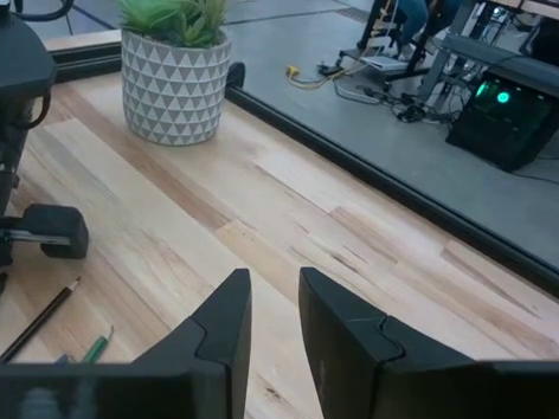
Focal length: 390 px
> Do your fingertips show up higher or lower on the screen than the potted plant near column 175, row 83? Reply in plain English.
The fingertips are lower in the photo.
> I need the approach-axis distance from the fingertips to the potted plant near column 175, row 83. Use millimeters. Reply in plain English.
For the fingertips to be even with the potted plant near column 175, row 83, the arm must advance 371 millimeters.
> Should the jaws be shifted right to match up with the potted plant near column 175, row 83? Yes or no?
no
